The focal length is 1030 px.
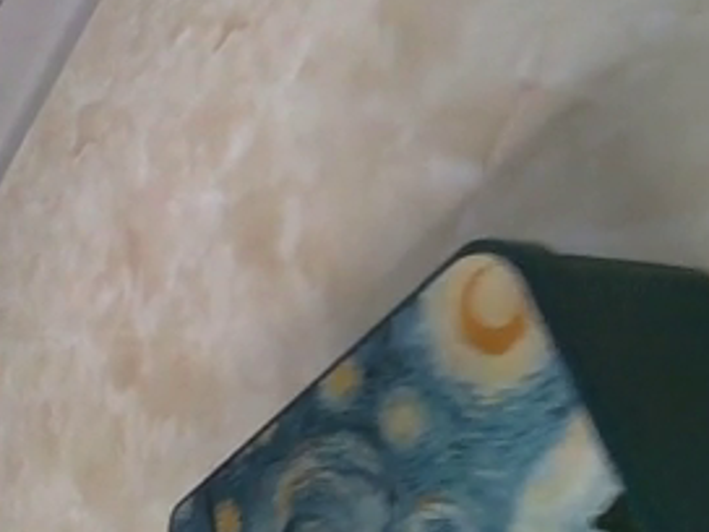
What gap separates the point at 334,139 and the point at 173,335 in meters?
0.143

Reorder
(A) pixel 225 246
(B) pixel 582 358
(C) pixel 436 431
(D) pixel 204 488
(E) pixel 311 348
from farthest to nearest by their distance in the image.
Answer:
(A) pixel 225 246 > (E) pixel 311 348 > (D) pixel 204 488 > (C) pixel 436 431 > (B) pixel 582 358

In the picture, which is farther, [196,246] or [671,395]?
[196,246]

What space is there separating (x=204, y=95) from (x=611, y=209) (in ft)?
0.772

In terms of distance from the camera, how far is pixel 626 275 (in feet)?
0.834

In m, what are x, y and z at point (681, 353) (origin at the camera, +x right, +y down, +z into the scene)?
(0.072, 0.020, 0.246)

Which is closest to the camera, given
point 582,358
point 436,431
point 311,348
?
point 582,358

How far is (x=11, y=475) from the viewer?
0.644 m

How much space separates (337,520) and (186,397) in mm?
220

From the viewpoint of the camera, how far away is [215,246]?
0.467 m

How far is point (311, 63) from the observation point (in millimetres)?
419

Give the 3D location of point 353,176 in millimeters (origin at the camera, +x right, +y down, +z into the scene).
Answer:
(-1, -34, 394)

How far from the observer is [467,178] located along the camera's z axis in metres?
0.349

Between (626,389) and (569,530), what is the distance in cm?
3.1

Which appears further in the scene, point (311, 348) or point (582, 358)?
point (311, 348)

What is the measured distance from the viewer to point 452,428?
0.241 metres

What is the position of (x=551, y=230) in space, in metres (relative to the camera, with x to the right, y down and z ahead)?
(0.057, -0.010, 0.321)

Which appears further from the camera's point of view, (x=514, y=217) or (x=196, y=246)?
(x=196, y=246)

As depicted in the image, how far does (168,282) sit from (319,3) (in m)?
0.159

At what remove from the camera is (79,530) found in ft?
1.840

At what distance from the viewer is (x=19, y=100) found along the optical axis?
68.2cm

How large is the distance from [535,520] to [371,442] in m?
0.053

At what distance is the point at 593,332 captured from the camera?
0.227 meters
